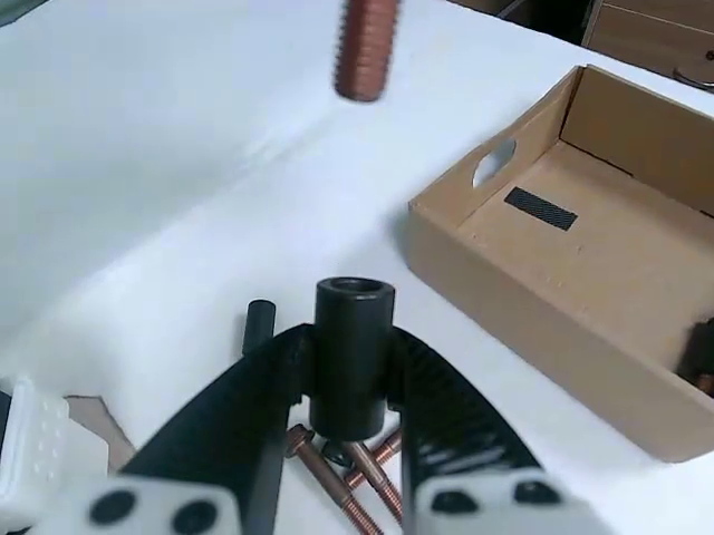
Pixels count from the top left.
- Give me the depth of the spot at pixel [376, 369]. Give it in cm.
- Estimated at 12.9 centimetres.
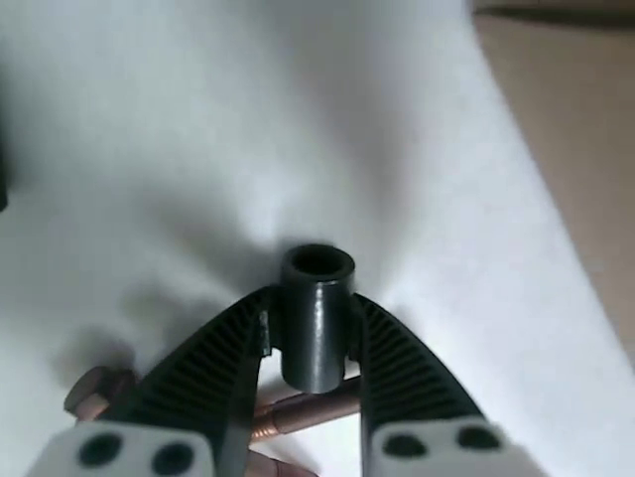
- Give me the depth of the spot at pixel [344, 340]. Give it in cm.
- Estimated at 12.3 centimetres.
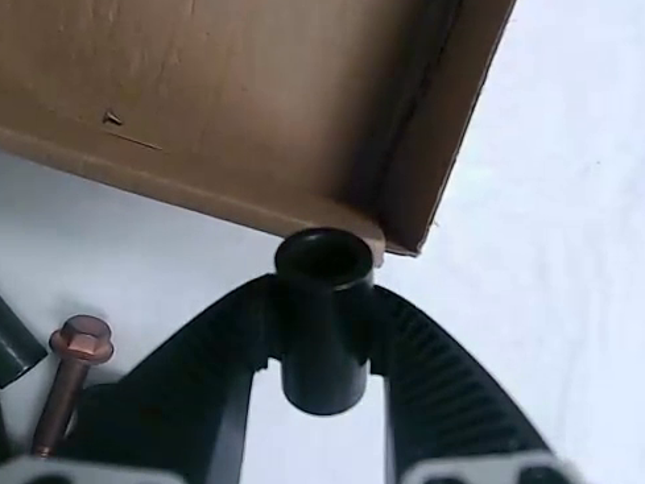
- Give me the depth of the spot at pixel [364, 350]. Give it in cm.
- Estimated at 12.7 centimetres.
